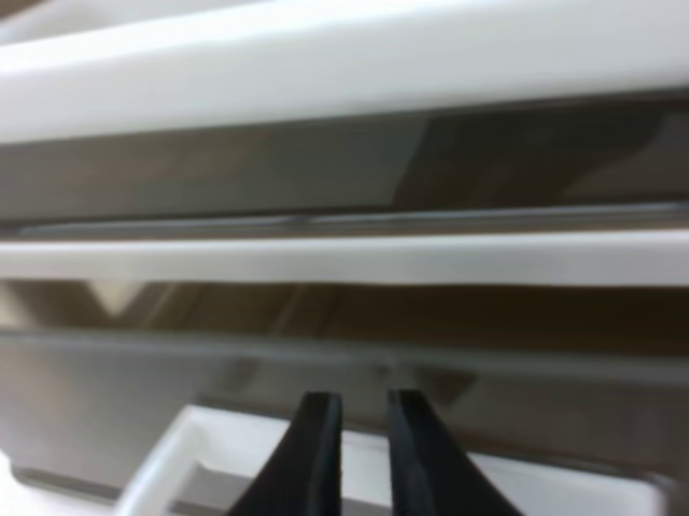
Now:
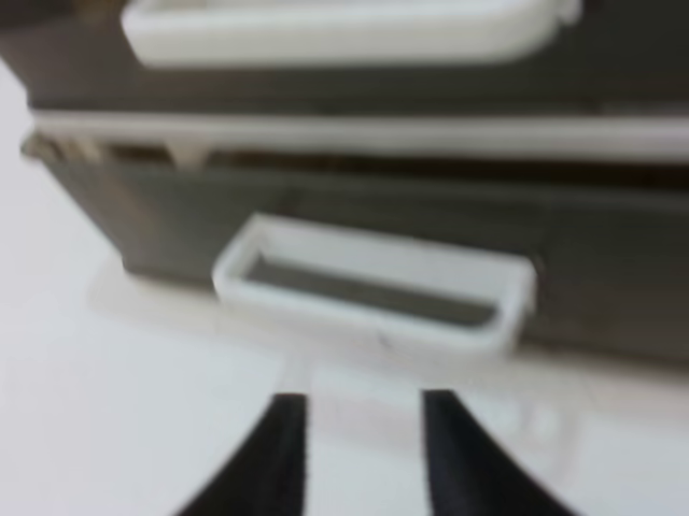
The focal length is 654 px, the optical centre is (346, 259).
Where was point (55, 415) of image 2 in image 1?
out of view
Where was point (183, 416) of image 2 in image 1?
out of view
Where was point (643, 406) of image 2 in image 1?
out of view
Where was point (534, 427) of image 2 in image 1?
out of view
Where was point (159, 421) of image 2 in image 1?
out of view
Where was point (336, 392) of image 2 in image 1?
out of view
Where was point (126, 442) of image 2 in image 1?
out of view
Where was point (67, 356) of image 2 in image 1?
out of view
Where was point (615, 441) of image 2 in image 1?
out of view
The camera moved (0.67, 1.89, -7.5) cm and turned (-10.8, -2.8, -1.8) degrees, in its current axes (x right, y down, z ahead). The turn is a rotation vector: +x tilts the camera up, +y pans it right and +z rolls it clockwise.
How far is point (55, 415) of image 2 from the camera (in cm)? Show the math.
Same point in image 1: out of view, so can't triangulate
Estimated depth ≈ 27.2 cm
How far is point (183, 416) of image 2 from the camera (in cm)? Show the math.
Same point in image 1: out of view, so can't triangulate
Estimated depth ≈ 25.6 cm
